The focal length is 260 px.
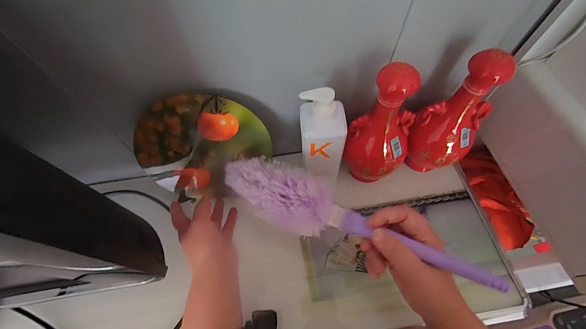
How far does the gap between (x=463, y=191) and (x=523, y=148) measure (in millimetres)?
109

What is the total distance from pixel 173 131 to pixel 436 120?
1.226 feet

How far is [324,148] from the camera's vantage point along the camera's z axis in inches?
14.07

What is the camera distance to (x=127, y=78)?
33.8 cm

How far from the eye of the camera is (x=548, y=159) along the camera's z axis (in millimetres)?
347

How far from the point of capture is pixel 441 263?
0.869ft

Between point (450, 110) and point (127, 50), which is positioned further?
point (450, 110)

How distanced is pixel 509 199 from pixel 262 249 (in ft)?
1.507

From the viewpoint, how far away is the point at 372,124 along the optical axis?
370mm

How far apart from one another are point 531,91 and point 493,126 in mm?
75

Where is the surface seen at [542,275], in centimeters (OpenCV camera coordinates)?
(66.1, 29.4, 70.0)

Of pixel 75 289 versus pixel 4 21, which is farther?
pixel 75 289

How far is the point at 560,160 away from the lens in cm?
33.2

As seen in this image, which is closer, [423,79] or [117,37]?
[117,37]

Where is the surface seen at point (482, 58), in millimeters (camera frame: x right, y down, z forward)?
(220, -123, 306)

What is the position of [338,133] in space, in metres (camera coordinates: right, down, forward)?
(0.058, -0.040, 0.337)

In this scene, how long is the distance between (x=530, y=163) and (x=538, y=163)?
0.50 inches

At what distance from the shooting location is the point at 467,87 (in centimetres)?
33.4

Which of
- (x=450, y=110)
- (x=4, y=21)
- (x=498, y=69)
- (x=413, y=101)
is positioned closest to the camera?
(x=4, y=21)

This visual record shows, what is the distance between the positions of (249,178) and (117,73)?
0.209 metres

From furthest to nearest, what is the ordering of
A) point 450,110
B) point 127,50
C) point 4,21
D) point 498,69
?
1. point 450,110
2. point 127,50
3. point 498,69
4. point 4,21

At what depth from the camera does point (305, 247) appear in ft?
1.420

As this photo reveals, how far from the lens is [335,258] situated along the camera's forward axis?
1.373 feet
